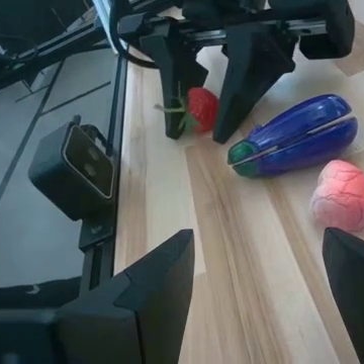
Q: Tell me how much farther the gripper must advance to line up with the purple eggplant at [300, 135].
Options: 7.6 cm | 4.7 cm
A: 7.6 cm
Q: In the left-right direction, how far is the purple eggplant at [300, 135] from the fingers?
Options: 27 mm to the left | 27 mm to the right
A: 27 mm to the right
